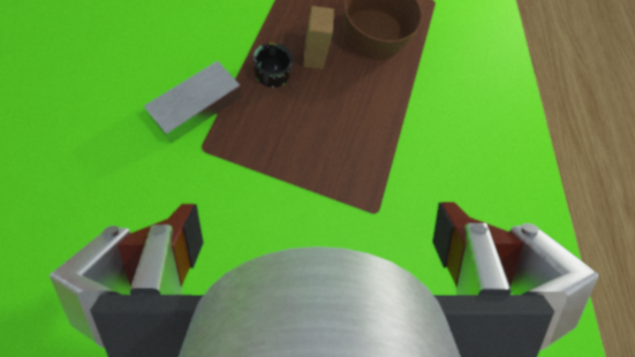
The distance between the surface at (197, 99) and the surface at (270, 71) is 10.4 centimeters.
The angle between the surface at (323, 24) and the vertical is 90°.
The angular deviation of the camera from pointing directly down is 21°.
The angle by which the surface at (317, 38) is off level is 90°.
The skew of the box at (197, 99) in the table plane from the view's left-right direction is 42°.
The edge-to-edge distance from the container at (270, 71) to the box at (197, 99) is 3.0 centimeters.
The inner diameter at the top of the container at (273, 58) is 4.2 centimeters.
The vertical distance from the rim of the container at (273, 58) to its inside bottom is 2.5 centimeters.
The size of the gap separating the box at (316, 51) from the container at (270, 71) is 1.7 centimeters.
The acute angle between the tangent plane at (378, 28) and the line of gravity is 90°.
